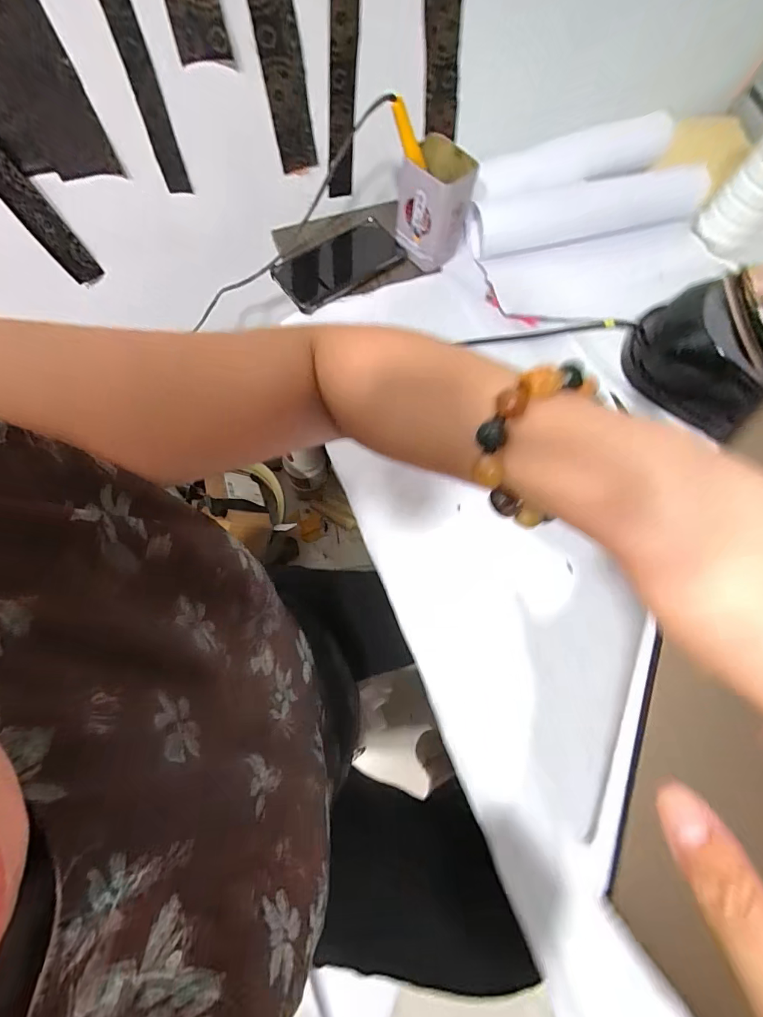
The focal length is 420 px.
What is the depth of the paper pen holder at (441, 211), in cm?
51.6
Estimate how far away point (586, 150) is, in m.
0.55
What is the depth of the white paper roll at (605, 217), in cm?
57.4
